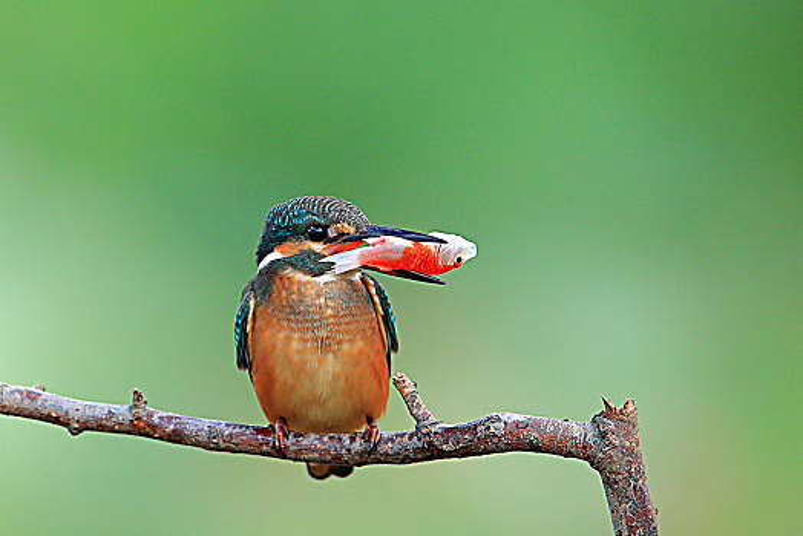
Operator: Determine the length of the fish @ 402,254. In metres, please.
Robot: 0.057 m.
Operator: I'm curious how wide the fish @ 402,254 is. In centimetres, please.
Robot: 1.2 cm.
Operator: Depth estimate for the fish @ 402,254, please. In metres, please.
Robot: 0.478 m.
